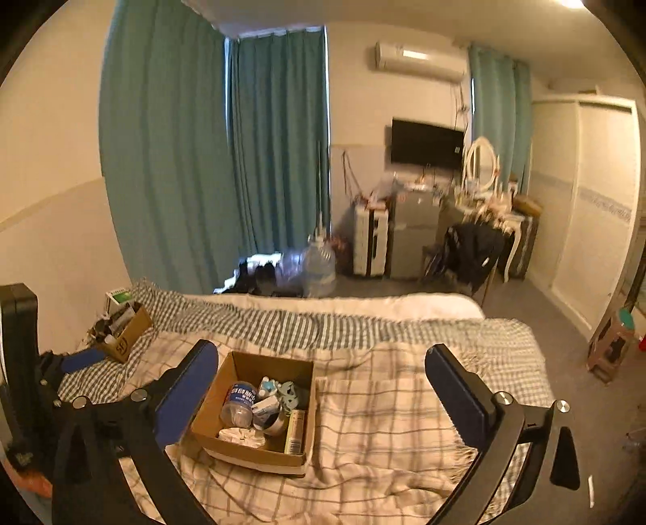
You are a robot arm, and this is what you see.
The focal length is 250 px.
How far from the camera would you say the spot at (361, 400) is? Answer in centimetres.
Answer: 48.2
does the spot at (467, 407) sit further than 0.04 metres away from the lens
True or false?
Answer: true
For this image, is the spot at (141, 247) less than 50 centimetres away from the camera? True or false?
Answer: false
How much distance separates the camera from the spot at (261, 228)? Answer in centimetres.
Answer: 248.7
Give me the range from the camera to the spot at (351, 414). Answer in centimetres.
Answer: 46.3
